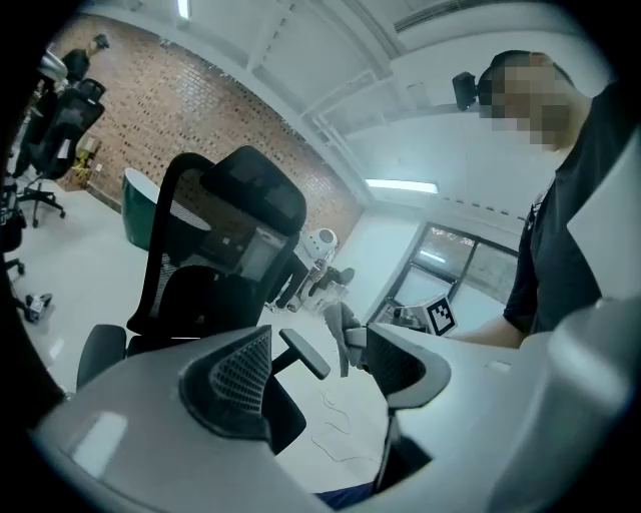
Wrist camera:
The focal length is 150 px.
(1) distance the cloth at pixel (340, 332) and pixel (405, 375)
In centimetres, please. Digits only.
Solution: 13.4
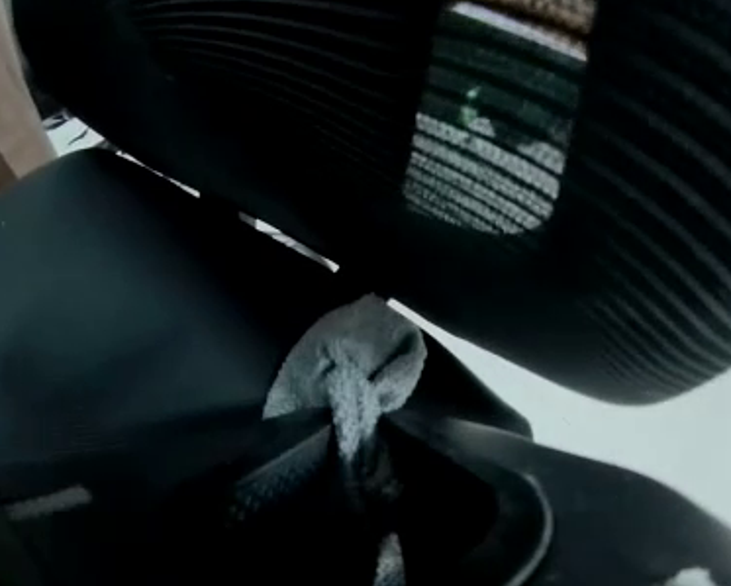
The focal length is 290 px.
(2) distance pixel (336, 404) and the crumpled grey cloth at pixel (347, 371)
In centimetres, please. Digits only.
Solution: 1.3
